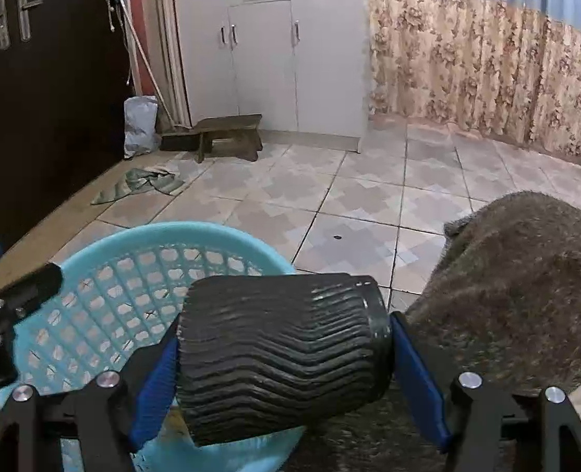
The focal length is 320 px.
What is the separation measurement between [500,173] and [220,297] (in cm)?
177.2

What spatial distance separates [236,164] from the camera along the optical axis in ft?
5.03

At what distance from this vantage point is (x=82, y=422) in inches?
2.03

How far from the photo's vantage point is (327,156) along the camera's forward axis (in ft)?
5.08

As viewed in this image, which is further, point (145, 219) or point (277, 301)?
point (145, 219)

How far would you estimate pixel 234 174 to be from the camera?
4.746 ft

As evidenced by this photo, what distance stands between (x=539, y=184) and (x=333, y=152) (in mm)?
1166

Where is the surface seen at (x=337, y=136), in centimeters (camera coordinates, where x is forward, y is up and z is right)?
(157.7, 50.6, 24.1)

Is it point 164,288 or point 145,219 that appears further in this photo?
point 145,219

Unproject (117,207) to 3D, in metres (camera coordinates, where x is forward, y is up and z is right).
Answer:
(1.284, 0.123, -0.768)

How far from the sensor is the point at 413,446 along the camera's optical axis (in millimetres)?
129

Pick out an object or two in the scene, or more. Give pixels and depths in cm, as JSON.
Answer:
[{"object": "rug", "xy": [536, 283], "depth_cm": 19.5}, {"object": "basket", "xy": [109, 263], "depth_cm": 27.2}, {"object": "black ribbed cup", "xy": [281, 356], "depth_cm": 9.2}]

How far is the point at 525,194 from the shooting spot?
0.31 metres

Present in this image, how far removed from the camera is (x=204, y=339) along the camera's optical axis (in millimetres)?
95

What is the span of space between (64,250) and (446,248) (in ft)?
4.26

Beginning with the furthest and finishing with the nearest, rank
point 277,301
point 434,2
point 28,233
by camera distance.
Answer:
point 434,2 > point 28,233 > point 277,301

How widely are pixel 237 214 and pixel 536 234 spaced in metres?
1.06

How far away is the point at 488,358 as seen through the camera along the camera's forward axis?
161mm
